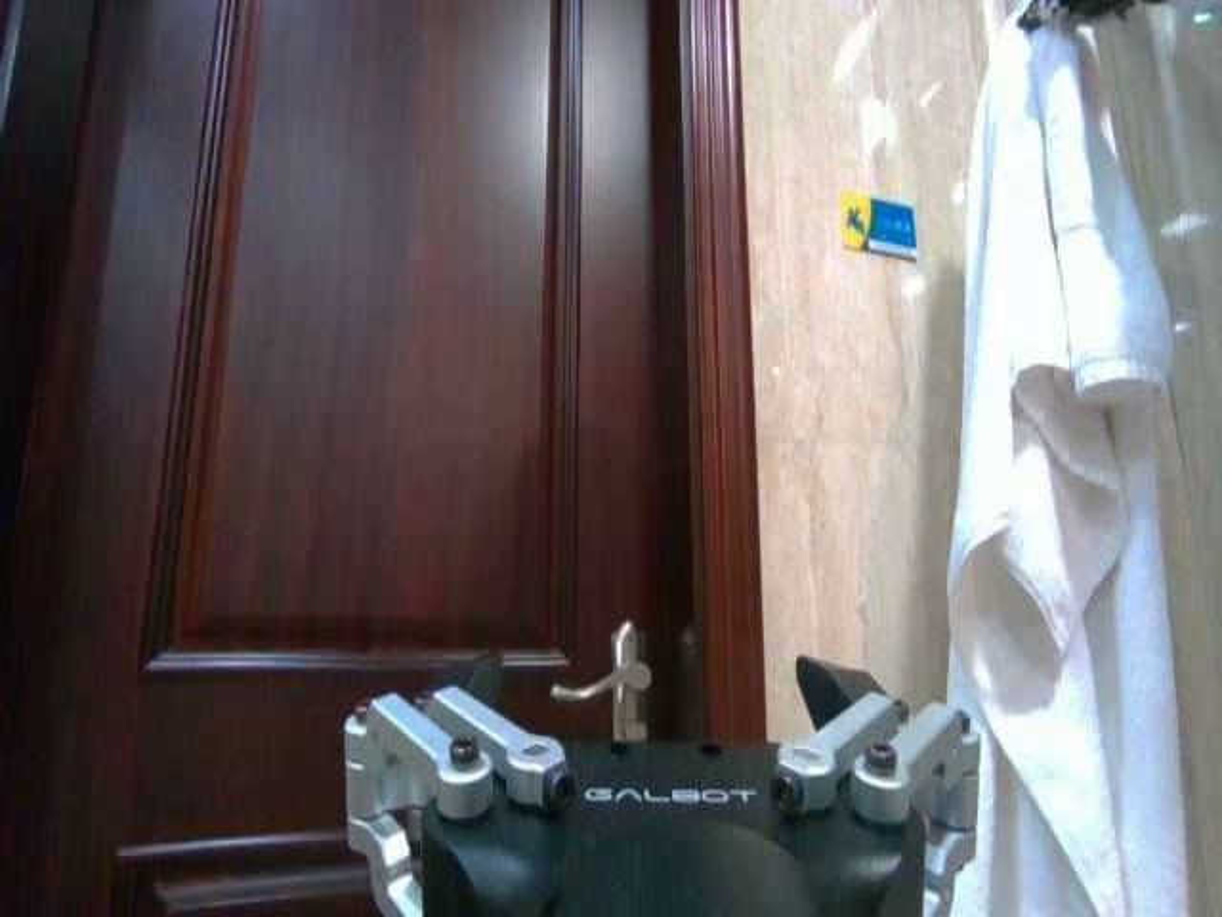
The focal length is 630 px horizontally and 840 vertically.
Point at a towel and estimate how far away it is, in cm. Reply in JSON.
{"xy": [1062, 677], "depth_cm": 61.6}
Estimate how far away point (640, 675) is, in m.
0.701
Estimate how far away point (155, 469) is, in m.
0.627
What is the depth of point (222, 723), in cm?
60.6
